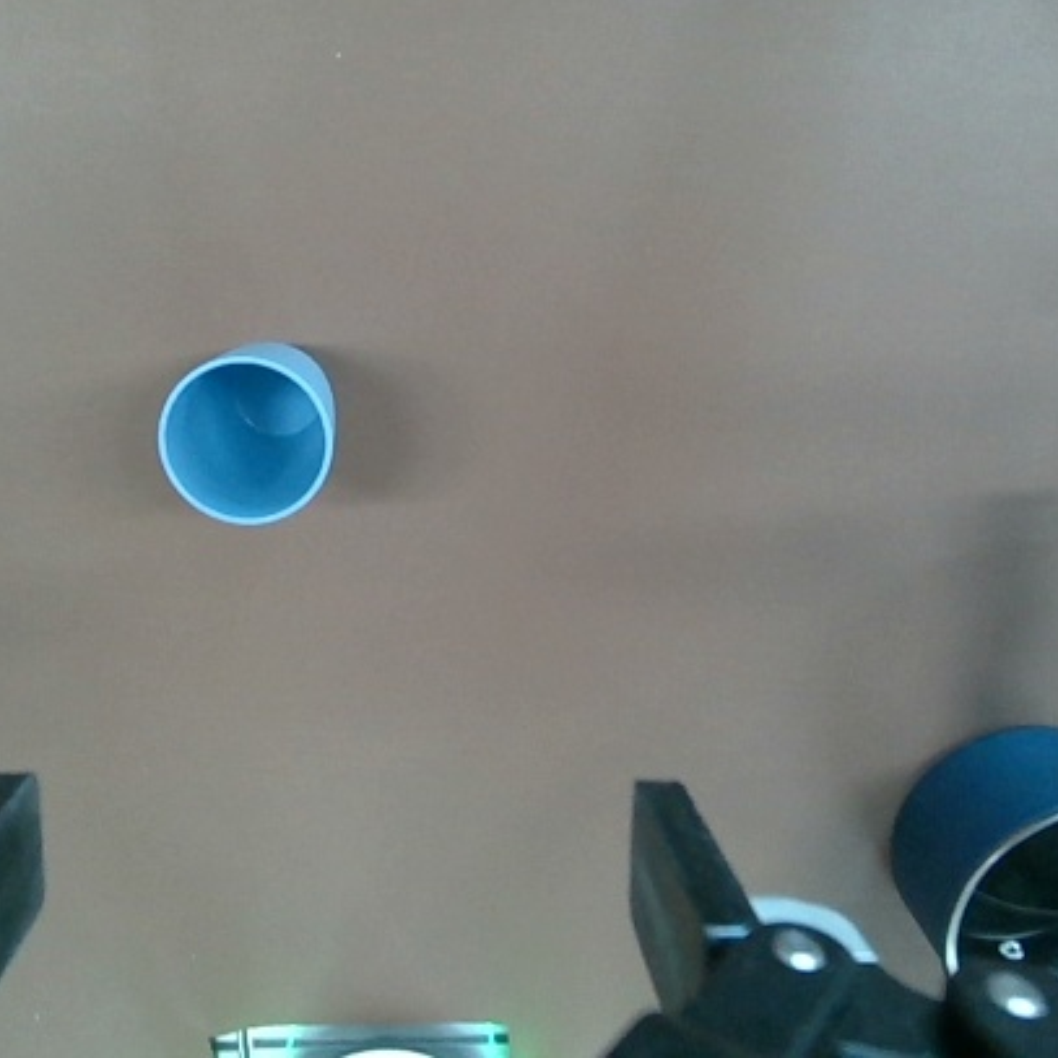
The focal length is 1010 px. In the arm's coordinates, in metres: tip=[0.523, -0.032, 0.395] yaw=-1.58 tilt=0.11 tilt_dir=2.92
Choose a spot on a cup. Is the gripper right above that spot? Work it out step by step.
Cup: at (245, 432)
Where the gripper would land: (402, 384)
Offset right in the picture ≈ -0.084 m
Offset up in the picture ≈ -0.023 m
Picture right, in the arm's axes = (cos(yaw), sin(yaw)) = (cos(-1.58), sin(-1.58)) = (-0.009, -1.000)
Picture up, in the arm's axes = (-sin(yaw), cos(yaw)) = (1.000, -0.009)
Move = offset right × picture right + offset up × picture up = -0.084 × (-0.009, -1.000) + (-0.023) × (1.000, -0.009) = (-0.022, 0.084) m
New position = tip + move = (0.523, -0.032) + (-0.022, 0.084) = (0.501, 0.052) m
Length of the move = √((-0.022)² + 0.084²) = 0.087 m
Lined up (within 0.02 m)? 0.087 ≥ 0.02, so no
